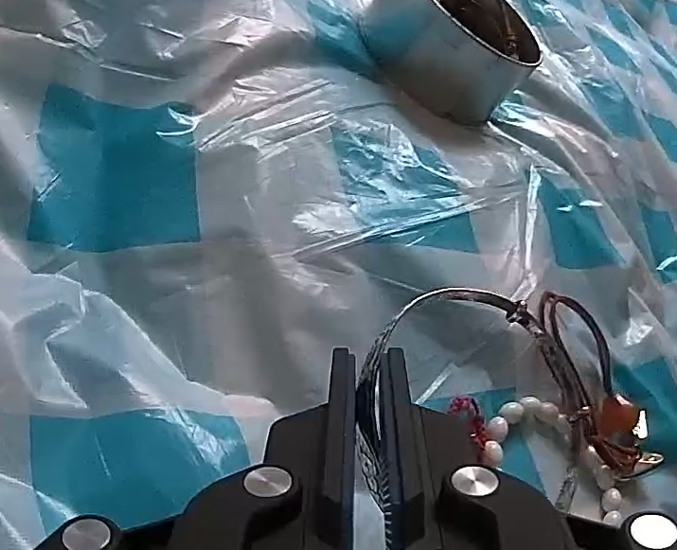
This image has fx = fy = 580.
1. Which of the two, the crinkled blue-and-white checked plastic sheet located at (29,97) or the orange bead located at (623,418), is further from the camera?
The orange bead.
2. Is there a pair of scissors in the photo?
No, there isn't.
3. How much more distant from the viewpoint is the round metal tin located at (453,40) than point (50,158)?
10.3 centimetres.
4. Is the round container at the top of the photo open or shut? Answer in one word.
Open
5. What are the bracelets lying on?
A checked cloth under clear plastic
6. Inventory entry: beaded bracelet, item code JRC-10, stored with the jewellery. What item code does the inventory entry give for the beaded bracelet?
The item code given for the beaded bracelet is JRC-10.
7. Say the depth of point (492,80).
28.3 centimetres.
